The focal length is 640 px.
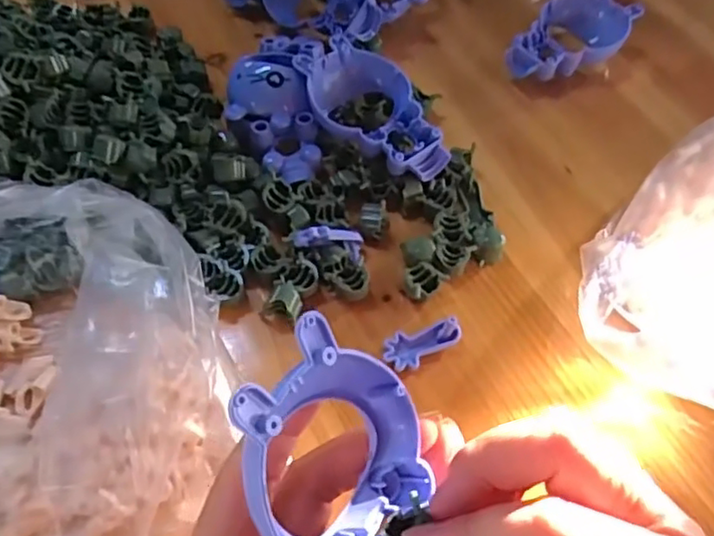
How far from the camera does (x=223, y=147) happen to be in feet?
1.218

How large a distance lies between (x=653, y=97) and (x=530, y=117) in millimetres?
92

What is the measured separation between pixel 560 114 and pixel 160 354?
299 mm

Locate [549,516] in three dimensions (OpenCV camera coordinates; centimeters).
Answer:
(5.0, 6.5, 16.7)

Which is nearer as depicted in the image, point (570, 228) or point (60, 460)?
point (60, 460)

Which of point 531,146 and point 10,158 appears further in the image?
point 531,146

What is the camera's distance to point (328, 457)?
0.694ft

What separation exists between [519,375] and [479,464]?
13.4cm

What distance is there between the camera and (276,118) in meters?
0.372

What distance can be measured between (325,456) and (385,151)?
19.3 cm

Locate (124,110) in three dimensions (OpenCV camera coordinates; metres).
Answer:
(-0.130, -0.088, 0.356)

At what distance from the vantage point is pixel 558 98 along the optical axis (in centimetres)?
43.5

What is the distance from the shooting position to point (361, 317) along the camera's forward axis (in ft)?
1.071

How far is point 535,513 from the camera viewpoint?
0.169 m

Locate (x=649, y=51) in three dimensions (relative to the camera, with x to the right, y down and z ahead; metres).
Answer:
(0.215, -0.159, 0.468)

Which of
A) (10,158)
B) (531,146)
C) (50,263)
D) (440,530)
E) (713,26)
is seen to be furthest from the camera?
(713,26)

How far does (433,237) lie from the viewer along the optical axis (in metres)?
0.341

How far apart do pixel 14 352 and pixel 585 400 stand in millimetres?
274

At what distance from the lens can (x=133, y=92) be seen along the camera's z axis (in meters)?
0.368

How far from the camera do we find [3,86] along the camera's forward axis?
1.139 ft

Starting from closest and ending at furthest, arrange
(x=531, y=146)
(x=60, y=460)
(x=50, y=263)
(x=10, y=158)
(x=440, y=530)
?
(x=440, y=530) → (x=60, y=460) → (x=50, y=263) → (x=10, y=158) → (x=531, y=146)

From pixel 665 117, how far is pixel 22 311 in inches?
15.93

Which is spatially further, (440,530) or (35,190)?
(35,190)
